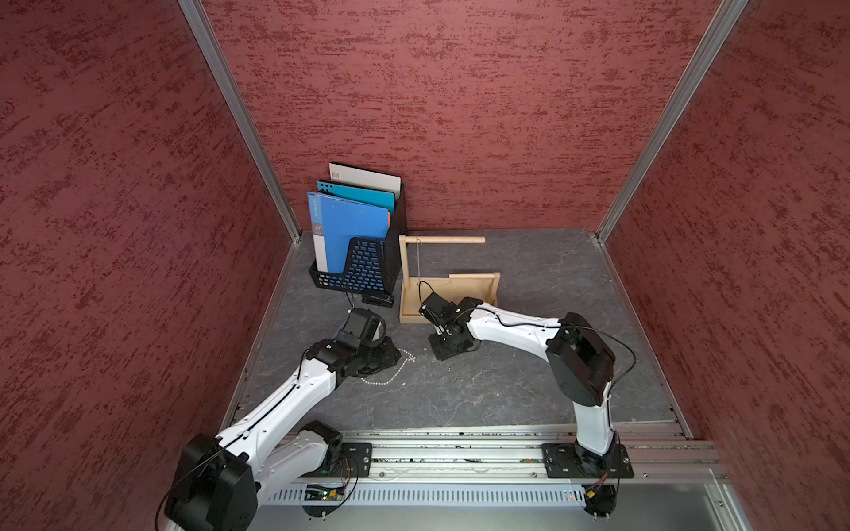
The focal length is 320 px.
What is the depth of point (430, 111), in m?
0.900
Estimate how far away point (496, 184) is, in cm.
109.3
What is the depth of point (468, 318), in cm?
63.9
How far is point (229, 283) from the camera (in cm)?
86.9
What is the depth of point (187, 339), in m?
0.728
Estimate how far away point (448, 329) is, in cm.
67.0
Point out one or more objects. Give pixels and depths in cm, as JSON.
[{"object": "blue folder", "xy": [335, 221], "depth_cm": 90.2}, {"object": "white grey folder", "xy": [352, 176], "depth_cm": 100.1}, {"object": "teal folder", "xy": [376, 198], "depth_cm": 93.1}, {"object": "black mesh file holder", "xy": [374, 269], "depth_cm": 94.2}]
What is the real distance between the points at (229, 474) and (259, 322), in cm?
72.5
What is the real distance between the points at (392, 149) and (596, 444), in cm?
91.1
